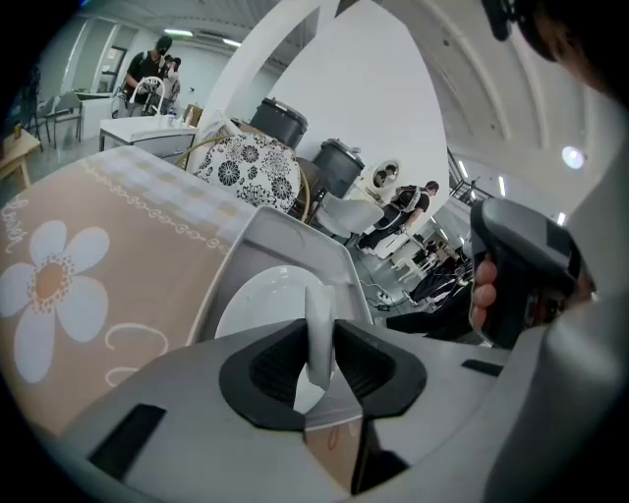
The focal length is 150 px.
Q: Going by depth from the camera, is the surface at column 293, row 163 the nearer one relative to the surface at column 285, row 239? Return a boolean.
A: false
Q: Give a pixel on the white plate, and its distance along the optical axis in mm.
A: column 257, row 300, 148 millimeters
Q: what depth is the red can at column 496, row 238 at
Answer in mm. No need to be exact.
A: not in the image
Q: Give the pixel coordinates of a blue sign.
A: not in this picture
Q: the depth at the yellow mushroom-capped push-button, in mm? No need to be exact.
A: no yellow mushroom-capped push-button in view
